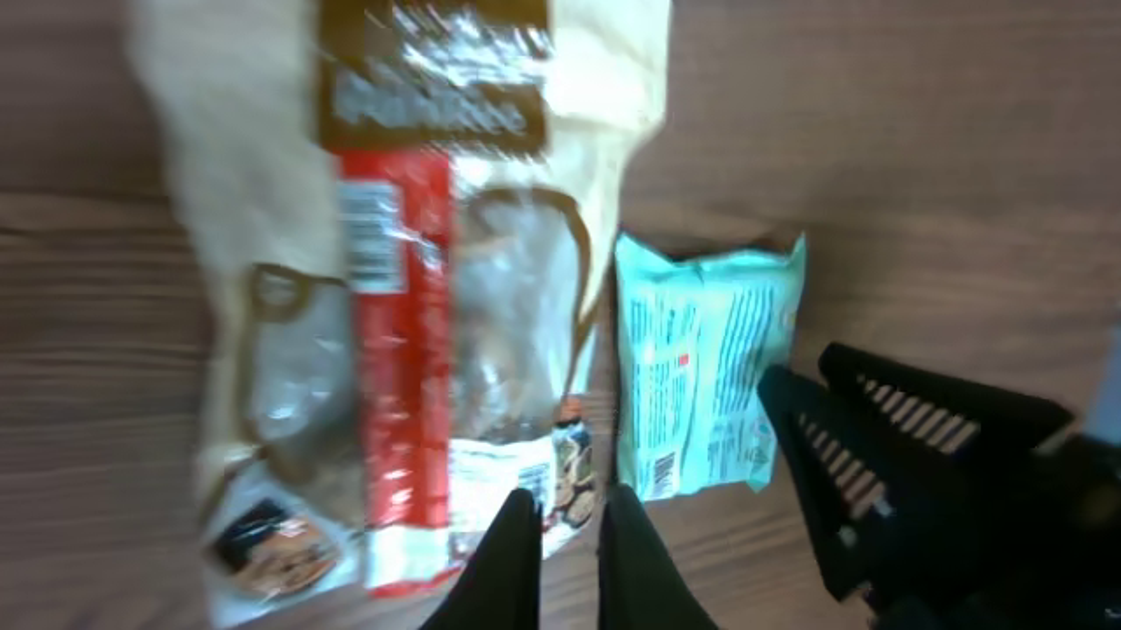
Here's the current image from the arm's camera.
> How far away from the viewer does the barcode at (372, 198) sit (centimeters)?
16.3 cm, roughly.
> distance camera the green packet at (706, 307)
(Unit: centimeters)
I'd estimate 21.4 cm.
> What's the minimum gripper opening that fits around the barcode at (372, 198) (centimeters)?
About 1.5 cm.
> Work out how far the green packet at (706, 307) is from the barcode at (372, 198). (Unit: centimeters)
Just about 12.4 cm.
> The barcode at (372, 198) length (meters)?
I'd put the barcode at (372, 198) at 0.032 m.
